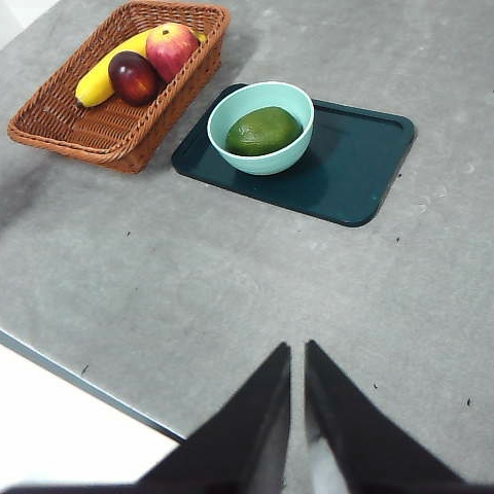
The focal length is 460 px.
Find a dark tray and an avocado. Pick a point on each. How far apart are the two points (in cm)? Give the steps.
Dark tray: at (360, 174), depth ≈ 51.9 cm
Avocado: at (262, 131), depth ≈ 51.4 cm
Difference across the image ≈ 11.9 cm
Depth difference = 51.9 - 51.4 = 0.5 cm
Distance = sqrt(difference across the image^2 + depth difference^2) = sqrt(11.9^2 + 0.5^2) = 11.9 cm
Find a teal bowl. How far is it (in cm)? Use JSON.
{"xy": [271, 164], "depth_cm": 49.6}
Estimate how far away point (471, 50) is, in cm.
60.5
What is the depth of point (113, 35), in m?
0.677
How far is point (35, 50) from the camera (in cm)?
78.2
